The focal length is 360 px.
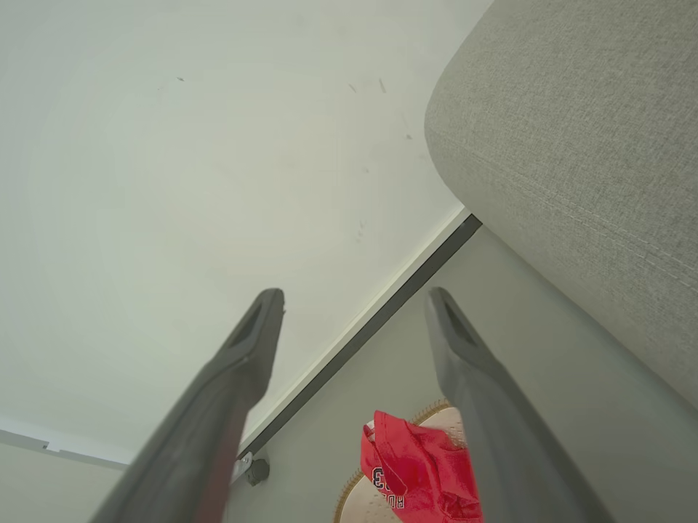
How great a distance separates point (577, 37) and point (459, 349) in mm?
282

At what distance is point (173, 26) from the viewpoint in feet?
1.672

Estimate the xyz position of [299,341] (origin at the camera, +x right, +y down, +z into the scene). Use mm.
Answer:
(-118, 188, 826)

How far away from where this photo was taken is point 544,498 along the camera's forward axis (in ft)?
0.169

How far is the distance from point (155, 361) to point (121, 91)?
0.554 metres

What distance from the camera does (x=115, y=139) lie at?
1.868 ft

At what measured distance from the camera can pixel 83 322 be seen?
0.724 meters

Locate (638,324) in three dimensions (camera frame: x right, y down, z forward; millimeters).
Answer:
(181, 39, 205)

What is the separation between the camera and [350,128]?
60.7 centimetres

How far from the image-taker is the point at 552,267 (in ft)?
0.933

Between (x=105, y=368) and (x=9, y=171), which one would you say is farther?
(x=105, y=368)

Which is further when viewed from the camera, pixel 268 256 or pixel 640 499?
pixel 268 256

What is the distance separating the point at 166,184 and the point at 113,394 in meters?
0.558

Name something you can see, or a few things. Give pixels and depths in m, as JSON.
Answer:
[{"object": "clothing", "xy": [417, 465], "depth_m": 0.452}]

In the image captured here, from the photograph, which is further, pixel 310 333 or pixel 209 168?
pixel 310 333

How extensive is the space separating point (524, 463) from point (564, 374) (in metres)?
0.513

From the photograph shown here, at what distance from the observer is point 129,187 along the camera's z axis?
0.607m

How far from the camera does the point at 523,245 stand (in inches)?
12.87
